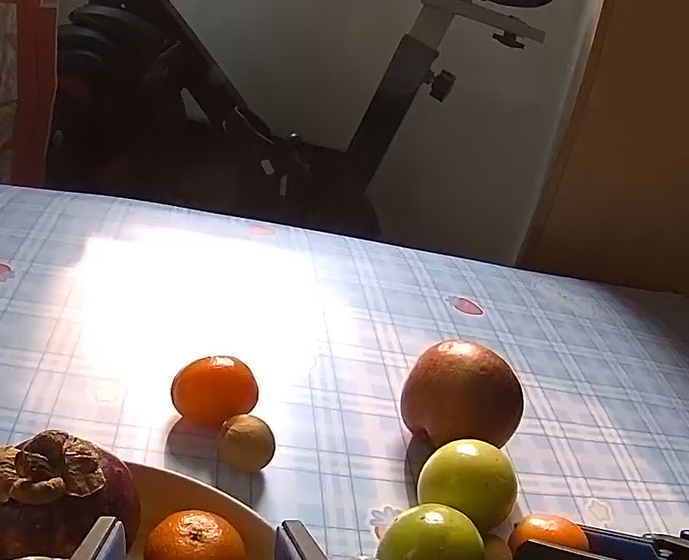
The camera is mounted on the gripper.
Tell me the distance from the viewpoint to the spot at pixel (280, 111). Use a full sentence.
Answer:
The spot at pixel (280, 111) is at a depth of 1365 mm.
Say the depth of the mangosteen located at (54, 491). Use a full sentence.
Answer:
The mangosteen located at (54, 491) has a depth from the camera of 182 mm.
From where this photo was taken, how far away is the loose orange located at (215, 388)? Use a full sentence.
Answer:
The loose orange located at (215, 388) sits 301 mm from the camera.
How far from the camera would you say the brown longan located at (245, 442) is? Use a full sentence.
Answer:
The picture puts the brown longan located at (245, 442) at a depth of 281 mm.
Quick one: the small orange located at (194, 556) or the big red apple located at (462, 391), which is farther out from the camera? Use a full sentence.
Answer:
Comparing the big red apple located at (462, 391) with the small orange located at (194, 556), the object at greater depth is the big red apple.
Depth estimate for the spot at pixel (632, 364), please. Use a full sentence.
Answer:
The spot at pixel (632, 364) has a depth from the camera of 502 mm.
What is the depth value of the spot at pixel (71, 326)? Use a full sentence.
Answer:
The picture puts the spot at pixel (71, 326) at a depth of 354 mm.
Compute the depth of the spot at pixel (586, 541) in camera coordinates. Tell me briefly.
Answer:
The spot at pixel (586, 541) sits 271 mm from the camera.
